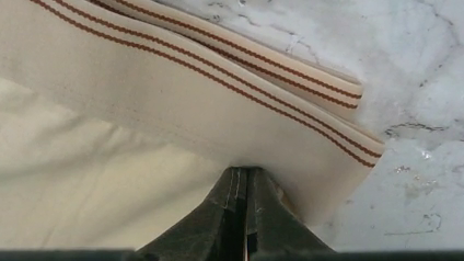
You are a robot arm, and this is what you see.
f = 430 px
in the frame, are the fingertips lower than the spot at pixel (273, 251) No.
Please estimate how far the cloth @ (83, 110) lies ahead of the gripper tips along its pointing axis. The cloth @ (83, 110): 0.7 in.
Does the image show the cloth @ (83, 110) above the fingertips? Yes.
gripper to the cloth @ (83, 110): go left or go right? Left, as far as I can tell.
